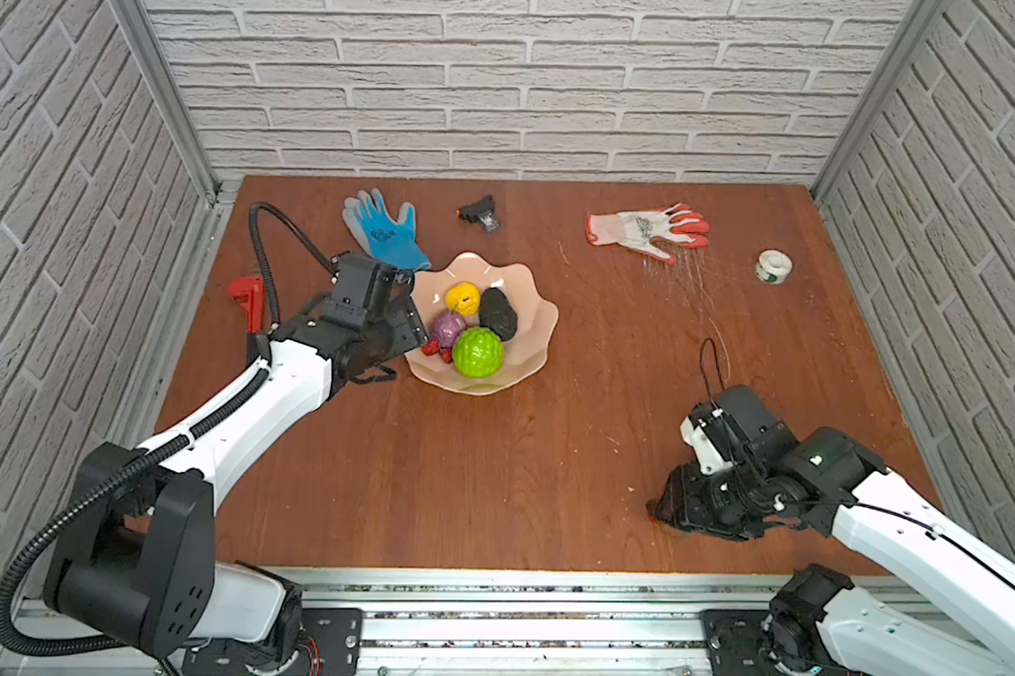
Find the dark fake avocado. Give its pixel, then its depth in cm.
(496, 314), 98.8 cm
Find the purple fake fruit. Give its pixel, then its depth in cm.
(448, 325), 98.1 cm
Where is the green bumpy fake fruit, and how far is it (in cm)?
(479, 352), 92.3 cm
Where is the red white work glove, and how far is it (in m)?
(648, 230), 1.181 m
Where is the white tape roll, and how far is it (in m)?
(771, 267), 1.106 m
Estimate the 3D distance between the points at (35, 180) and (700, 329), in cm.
96.4
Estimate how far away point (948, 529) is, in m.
0.504
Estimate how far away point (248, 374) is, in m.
0.555
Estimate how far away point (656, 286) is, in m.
1.107
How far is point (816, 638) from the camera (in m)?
0.649
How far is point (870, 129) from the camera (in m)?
1.141
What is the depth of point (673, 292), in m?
1.094
